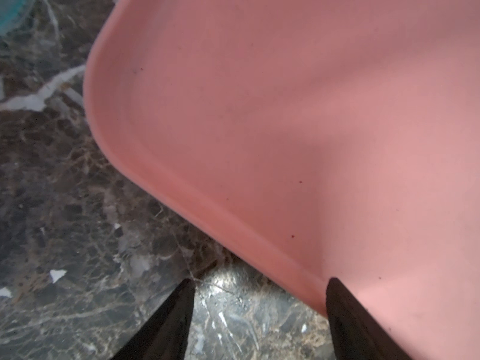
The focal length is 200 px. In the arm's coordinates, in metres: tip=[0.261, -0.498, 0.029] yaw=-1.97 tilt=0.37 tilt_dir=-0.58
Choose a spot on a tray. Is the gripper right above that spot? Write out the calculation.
Tray: pixel (317, 125)
Going straight down, the gripper lands at: (254, 277)
Error right in the picture ~ 0.030 m
Error up in the picture ~ 0.072 m
Picture right, in the arm's axes = (cos(yaw), sin(yaw)) = (cos(-1.97), sin(-1.97)) = (-0.389, -0.921)
Picture up, in the arm's axes = (-sin(yaw), cos(yaw)) = (0.921, -0.389)
Move = error right * picture right + error up * picture up = 0.030 * (-0.389, -0.921) + 0.072 * (0.921, -0.389) = (0.055, -0.056) m
Target = tip + move = (0.261, -0.498) + (0.055, -0.056) = (0.316, -0.554) m
Distance to move = sqrt(0.055**2 + (-0.056)**2) = 0.078 m
Lined up (within 0.02 m)? 0.078 >= 0.02, so no
